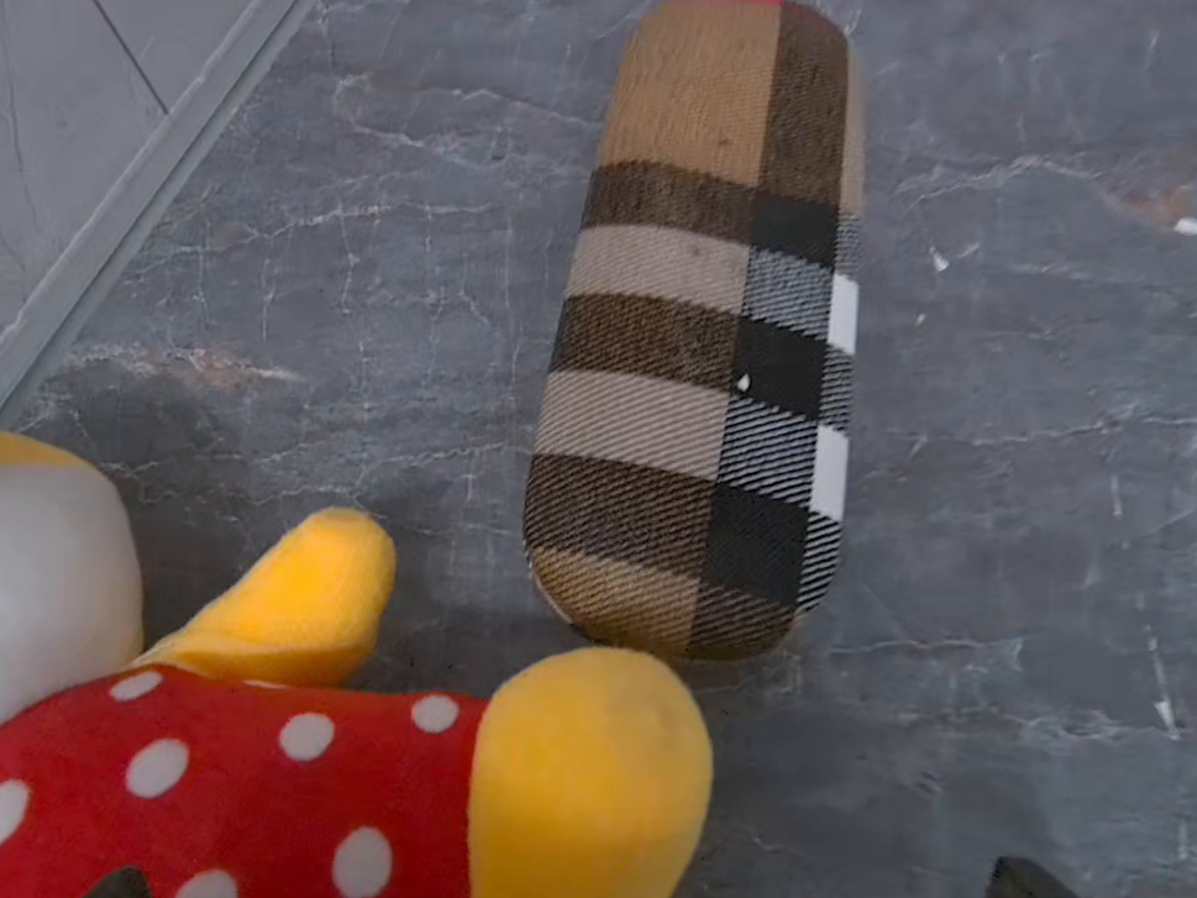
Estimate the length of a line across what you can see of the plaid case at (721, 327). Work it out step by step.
Actual span ≈ 5.8 cm
Opposite edges: (561, 309), (855, 342)
Span in the image = sqrt((855 - 561)^2 + (342 - 309)^2) = 296 px
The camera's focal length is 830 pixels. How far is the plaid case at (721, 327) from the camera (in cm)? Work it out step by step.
Distance = focal length * actual span / span in the image = 830 * 5.8 / 296 = 16.3 cm
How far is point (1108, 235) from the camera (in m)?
0.20
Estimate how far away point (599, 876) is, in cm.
10.3
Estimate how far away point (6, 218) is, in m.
0.29
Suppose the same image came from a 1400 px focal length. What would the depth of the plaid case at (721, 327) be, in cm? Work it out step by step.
Distance = focal length * actual span / span in the image = 1400 * 5.8 / 296 = 27.4 cm
